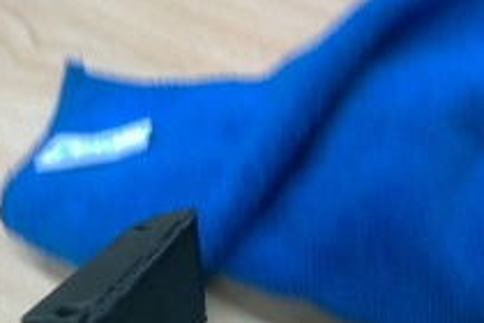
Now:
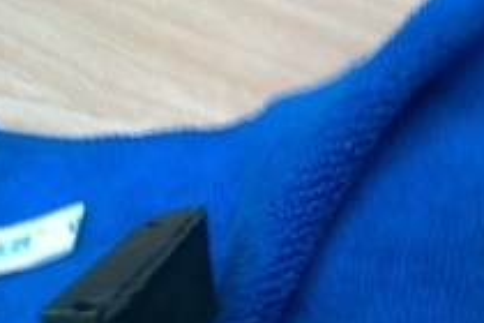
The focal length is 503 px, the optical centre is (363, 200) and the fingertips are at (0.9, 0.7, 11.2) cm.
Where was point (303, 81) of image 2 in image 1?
[305, 39]
